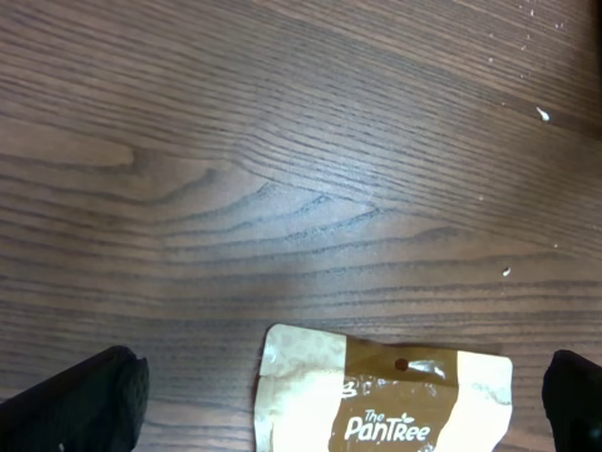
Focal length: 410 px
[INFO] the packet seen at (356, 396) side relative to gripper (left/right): Right.
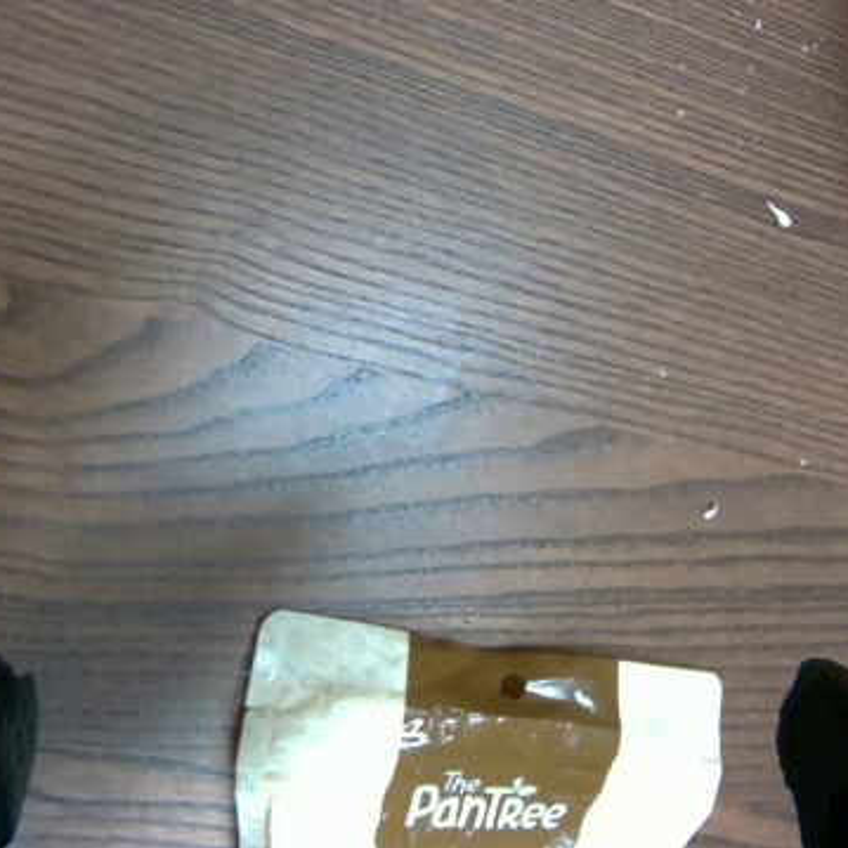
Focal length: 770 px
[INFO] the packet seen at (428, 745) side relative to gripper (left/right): Right.
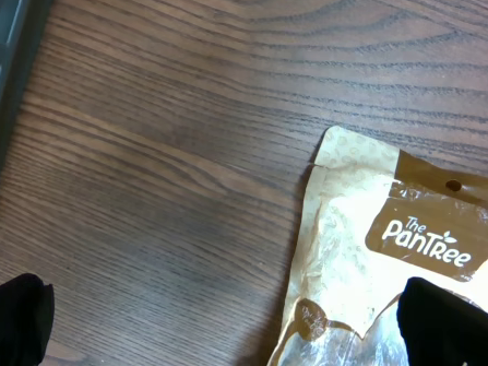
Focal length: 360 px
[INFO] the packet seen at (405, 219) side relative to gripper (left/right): Right.
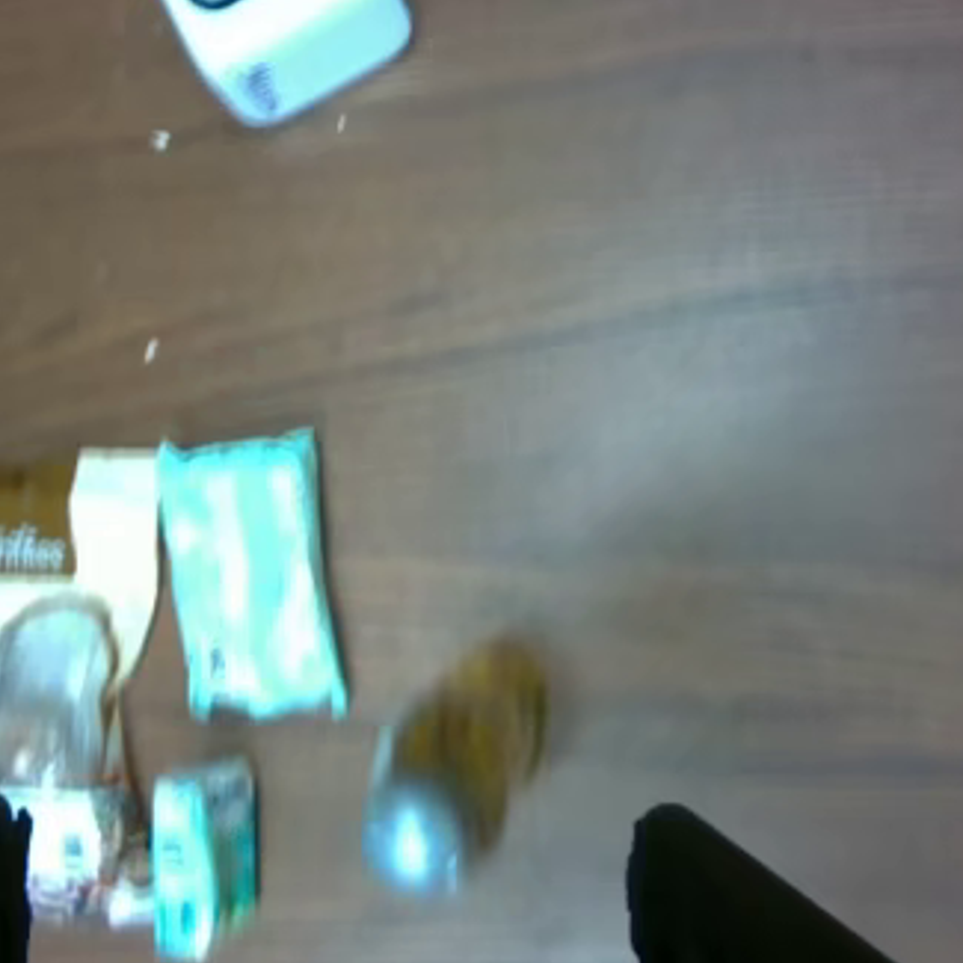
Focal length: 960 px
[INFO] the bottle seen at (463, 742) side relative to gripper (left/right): Right.
